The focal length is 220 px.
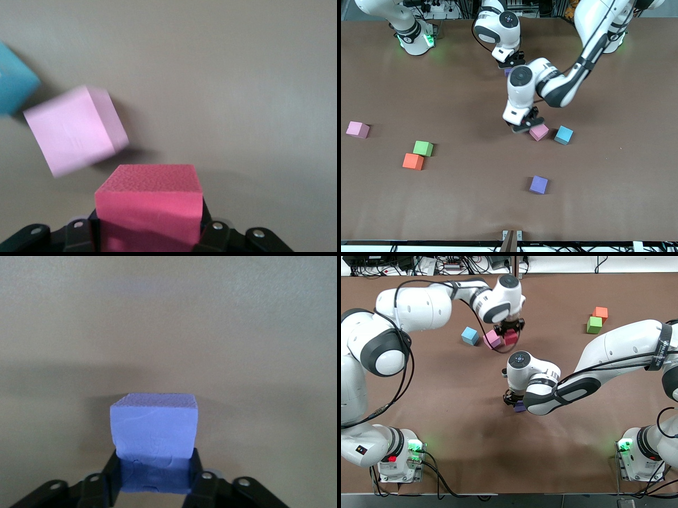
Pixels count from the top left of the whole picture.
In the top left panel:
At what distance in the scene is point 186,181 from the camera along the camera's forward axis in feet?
0.427

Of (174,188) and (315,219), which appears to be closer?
(174,188)

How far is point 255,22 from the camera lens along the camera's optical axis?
0.770 ft

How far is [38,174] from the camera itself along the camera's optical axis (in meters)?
0.255

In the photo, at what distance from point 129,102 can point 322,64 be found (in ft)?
0.705

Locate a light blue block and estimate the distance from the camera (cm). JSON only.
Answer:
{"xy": [5, 76], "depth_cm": 19.8}

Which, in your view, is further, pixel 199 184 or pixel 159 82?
pixel 159 82

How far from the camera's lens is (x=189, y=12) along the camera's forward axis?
0.235 meters

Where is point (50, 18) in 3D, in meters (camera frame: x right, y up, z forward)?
(-0.129, 0.118, 0.238)

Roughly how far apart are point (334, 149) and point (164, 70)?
21.1 centimetres

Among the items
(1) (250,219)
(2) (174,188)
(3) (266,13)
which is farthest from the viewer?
(1) (250,219)

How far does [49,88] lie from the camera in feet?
0.801

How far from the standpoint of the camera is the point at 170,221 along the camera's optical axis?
0.377 ft

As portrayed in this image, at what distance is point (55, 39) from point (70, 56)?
0.080ft

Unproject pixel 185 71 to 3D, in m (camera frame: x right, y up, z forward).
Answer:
(0.018, 0.060, 0.241)

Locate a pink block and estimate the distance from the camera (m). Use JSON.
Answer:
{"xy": [76, 129], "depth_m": 0.191}

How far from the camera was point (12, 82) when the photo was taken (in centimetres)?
21.1

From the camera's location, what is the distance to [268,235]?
0.104 m

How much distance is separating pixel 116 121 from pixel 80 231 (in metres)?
0.140

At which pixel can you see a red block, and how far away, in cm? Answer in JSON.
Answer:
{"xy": [150, 205], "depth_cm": 11.4}
